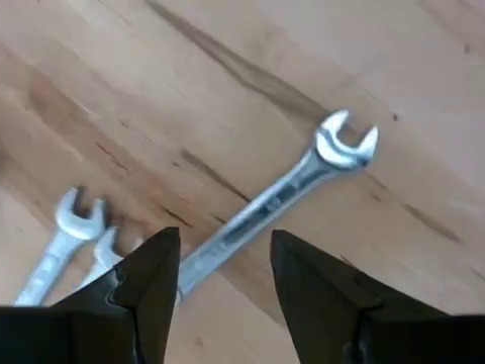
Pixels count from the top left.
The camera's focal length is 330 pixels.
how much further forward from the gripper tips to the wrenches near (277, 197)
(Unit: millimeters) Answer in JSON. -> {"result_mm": 25}
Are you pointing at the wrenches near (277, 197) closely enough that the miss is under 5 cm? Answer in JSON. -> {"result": true}
